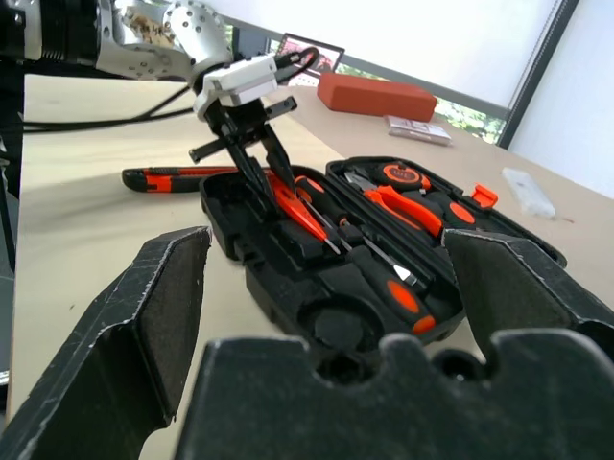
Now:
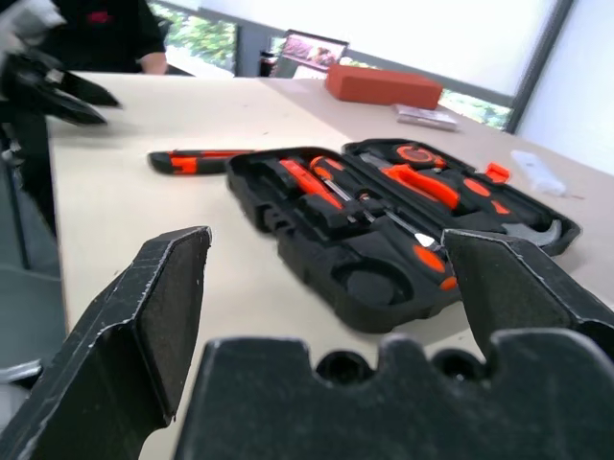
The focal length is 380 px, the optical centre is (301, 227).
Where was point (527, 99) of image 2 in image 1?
[523, 111]
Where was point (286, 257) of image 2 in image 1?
[253, 292]
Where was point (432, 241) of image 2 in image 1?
[408, 274]
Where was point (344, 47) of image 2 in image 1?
[340, 53]
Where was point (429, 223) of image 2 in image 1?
[408, 253]
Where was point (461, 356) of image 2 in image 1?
on the gripper
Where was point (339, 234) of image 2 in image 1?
[312, 265]
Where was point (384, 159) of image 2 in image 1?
[369, 179]
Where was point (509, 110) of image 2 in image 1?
[504, 123]
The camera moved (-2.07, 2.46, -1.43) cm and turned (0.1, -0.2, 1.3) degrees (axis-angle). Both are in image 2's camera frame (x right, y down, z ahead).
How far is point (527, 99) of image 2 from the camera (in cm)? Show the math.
Match in image 1: (523, 111)
Lens distortion: small
Without the rotation = (523, 111) rotated by (-0.1, 0.2, -1.3) degrees = (522, 106)
Parallax in y = 106 - 99 = 7 px, too small to triangulate
Depth by eye ≈ 84.3 cm
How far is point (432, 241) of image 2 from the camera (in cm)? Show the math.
Match in image 1: (408, 274)
Lens distortion: small
Without the rotation = (408, 274) rotated by (-0.1, 0.2, -1.3) degrees = (411, 272)
Parallax in y = 272 - 241 = 31 px
Pixels from centre = 272 - 227 = 45 px
Depth = (focal length × move down - pixels from centre × move ahead) / parallax = (380 × 2.46 - 45 × (-1.43)) / 31 = (934.8 - (-64.35)) / 31 = 999.15 / 31 = 32.2 cm
